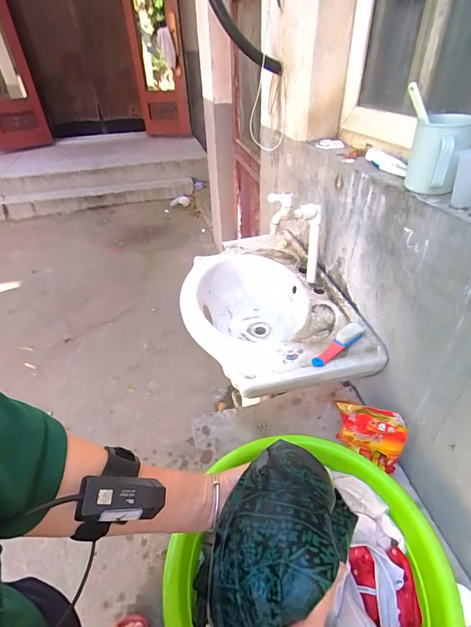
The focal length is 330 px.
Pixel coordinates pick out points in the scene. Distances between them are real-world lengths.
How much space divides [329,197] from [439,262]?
40.0cm

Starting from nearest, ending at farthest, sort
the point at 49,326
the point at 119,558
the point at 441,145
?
the point at 441,145 → the point at 119,558 → the point at 49,326

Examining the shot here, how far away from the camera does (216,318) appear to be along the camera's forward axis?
1018mm

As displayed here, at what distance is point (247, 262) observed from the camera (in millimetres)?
1074

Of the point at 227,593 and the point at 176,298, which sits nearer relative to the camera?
the point at 227,593

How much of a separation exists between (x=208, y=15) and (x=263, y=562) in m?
2.073

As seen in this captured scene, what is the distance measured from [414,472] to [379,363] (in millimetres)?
233

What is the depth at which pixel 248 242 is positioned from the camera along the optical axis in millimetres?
1139

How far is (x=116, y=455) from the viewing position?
33.8 centimetres

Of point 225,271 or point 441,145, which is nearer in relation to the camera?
point 441,145

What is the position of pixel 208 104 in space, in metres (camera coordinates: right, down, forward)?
(-0.158, -1.201, 1.919)

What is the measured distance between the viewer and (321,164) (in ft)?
2.808

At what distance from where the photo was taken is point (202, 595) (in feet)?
1.755

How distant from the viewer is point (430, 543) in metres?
0.519

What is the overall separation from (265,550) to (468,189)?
21.46 inches

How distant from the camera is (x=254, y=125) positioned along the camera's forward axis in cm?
123.3

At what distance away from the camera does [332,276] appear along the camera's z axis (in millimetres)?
906

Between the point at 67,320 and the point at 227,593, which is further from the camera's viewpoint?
the point at 67,320

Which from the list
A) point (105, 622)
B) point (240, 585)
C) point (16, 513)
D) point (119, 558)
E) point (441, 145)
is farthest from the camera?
point (119, 558)

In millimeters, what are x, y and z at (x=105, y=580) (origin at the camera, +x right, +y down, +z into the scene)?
(-424, 869, 1085)

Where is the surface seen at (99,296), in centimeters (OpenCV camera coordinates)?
(-94.9, -12.0, 233.1)

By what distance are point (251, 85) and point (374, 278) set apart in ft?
3.908

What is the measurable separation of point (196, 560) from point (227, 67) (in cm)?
195.3
